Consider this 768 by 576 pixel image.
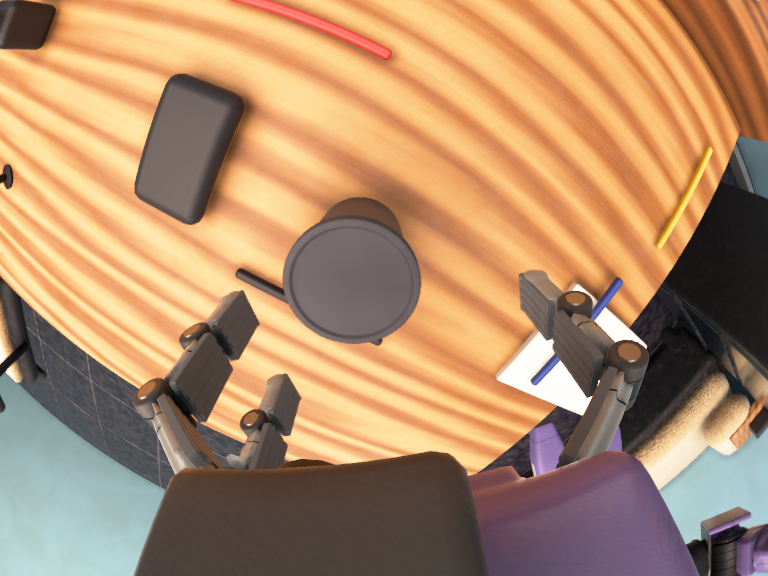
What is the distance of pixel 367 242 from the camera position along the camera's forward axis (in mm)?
199

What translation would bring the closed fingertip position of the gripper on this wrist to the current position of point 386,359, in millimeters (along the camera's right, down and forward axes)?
(-1, 70, 224)

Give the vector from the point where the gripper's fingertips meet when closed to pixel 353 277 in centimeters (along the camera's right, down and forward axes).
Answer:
(-2.4, -2.4, 5.6)

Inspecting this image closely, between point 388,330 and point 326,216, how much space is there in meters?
0.100

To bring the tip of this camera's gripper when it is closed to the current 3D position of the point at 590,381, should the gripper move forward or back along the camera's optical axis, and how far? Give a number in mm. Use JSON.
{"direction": "back", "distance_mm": 65}

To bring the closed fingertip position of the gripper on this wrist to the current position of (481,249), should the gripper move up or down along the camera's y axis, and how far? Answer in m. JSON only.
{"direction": "up", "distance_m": 0.057}

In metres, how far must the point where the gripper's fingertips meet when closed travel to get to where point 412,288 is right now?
0.063

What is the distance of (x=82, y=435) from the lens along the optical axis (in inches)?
72.41

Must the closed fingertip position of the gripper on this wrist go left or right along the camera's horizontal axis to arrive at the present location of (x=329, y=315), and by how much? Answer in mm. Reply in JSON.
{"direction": "left", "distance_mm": 43}

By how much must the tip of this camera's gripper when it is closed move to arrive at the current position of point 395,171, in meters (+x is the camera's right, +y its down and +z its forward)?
(0.006, -0.125, 0.127)

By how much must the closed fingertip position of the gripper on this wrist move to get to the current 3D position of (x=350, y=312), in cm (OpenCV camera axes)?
(-2.8, 0.0, 6.8)

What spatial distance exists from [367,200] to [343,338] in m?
0.125

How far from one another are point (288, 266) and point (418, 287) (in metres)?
0.088

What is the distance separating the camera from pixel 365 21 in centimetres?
21.5

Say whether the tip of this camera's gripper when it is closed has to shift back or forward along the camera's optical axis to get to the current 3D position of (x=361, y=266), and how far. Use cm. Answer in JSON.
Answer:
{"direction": "forward", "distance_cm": 5.3}

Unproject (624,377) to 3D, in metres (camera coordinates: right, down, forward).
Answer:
(0.074, 0.028, 0.076)

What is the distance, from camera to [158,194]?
0.817 feet

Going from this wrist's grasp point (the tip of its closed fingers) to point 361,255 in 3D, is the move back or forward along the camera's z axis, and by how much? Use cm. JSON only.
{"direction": "forward", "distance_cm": 4.9}

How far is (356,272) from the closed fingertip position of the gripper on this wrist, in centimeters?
6.5

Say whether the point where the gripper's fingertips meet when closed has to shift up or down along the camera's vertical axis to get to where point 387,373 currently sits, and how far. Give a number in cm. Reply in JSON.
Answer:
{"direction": "down", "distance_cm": 9.0}
